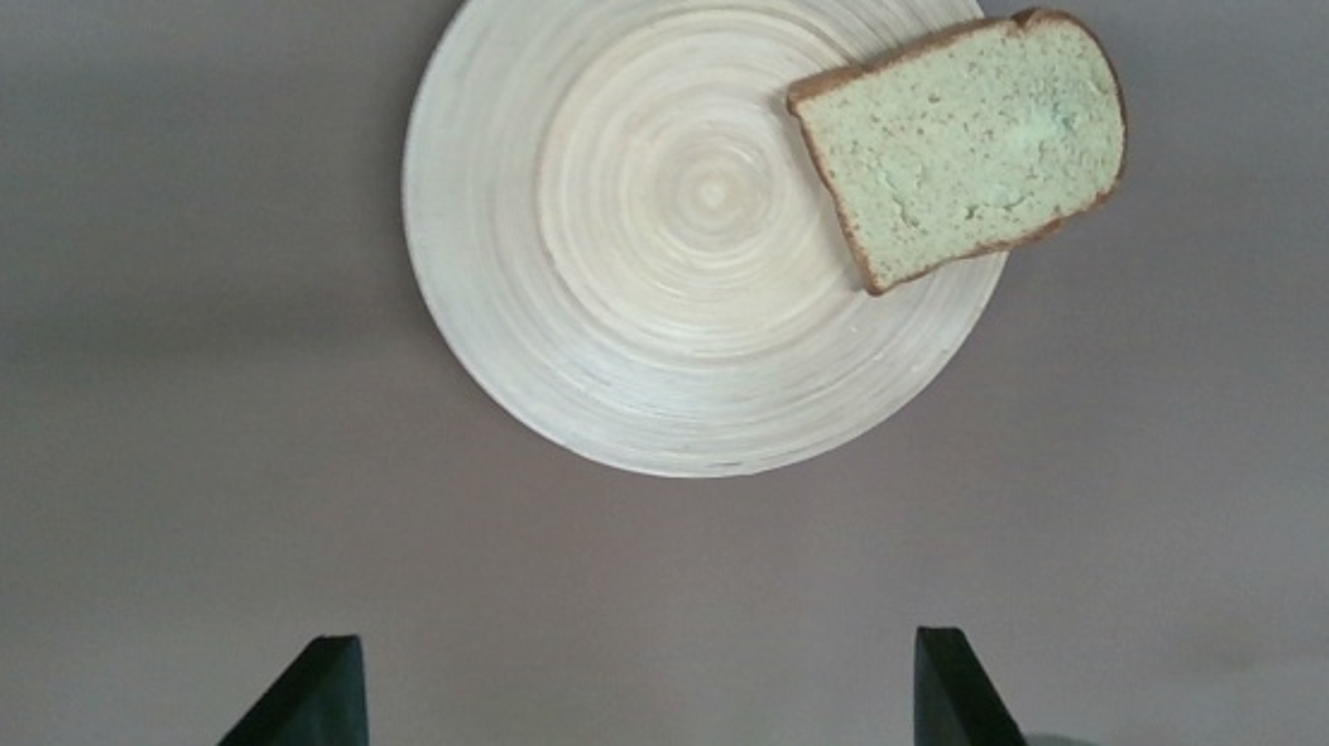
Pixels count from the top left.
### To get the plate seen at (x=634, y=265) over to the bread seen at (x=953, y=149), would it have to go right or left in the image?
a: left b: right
b

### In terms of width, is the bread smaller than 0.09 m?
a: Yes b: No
b

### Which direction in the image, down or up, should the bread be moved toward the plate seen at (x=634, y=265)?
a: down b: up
a

